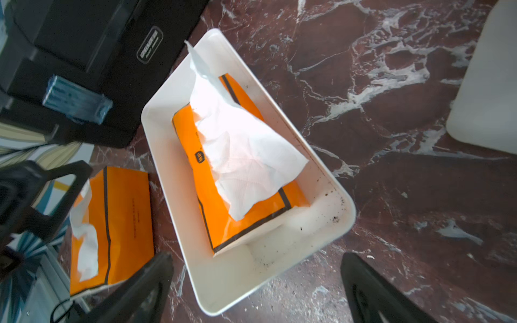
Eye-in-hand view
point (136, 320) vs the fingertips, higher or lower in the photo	lower
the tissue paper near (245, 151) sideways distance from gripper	left: 0.8 centimeters
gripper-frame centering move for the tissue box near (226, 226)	left: 2.4 centimeters / down: 2.6 centimeters
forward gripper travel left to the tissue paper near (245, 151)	7.0 centimeters
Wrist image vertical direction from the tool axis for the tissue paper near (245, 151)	up
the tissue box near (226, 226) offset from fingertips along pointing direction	4.9 centimeters
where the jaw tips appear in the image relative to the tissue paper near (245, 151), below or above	below
